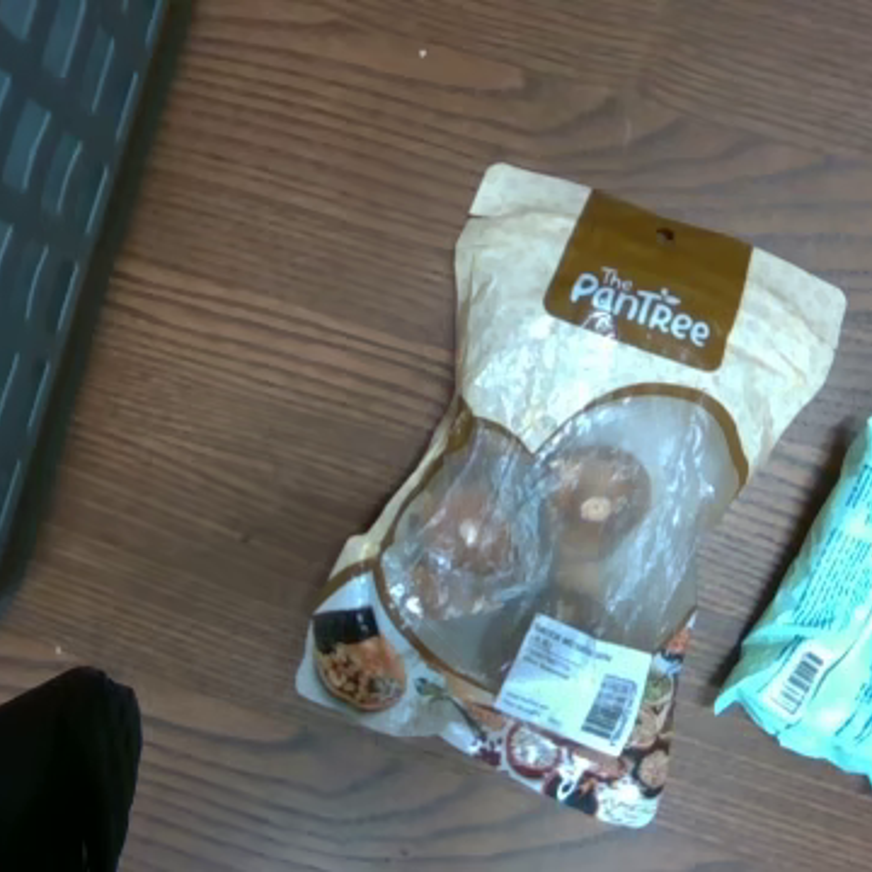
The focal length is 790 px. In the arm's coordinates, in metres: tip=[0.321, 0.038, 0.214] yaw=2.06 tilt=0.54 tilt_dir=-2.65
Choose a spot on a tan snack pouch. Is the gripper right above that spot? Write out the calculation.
Tan snack pouch: pixel (497, 633)
Spot straight below the gripper: (501, 575)
Gap right in the image ≈ -0.002 m
Gap up in the image ≈ -0.021 m
Image right, in the arm's axes = (cos(yaw), sin(yaw)) = (cos(2.06), sin(2.06)) = (-0.470, 0.883)
Image up, in the arm's axes = (-sin(yaw), cos(yaw)) = (-0.883, -0.470)
Move = gap right · image right + gap up · image up = -0.002 · (-0.470, 0.883) + (-0.021) · (-0.883, -0.470) = (0.019, 0.008) m
New position = tip + move = (0.321, 0.038) + (0.019, 0.008) = (0.340, 0.046) m
Distance to move = √(0.019² + 0.008²) = 0.021 m
Lined up (within 0.02 m)? 0.021 ≥ 0.02, so no
